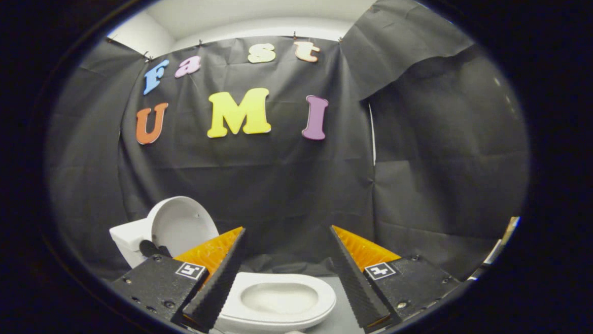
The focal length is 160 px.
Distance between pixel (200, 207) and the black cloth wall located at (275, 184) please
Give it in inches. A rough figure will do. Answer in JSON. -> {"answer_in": 22}
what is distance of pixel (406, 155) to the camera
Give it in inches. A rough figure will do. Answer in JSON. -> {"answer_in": 26}
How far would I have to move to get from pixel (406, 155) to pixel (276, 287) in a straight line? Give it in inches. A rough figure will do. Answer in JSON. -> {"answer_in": 34}
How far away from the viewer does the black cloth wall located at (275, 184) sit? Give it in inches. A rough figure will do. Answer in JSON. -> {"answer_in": 39}
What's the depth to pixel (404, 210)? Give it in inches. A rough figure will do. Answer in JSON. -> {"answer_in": 26}
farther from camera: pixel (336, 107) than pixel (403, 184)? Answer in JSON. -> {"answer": true}
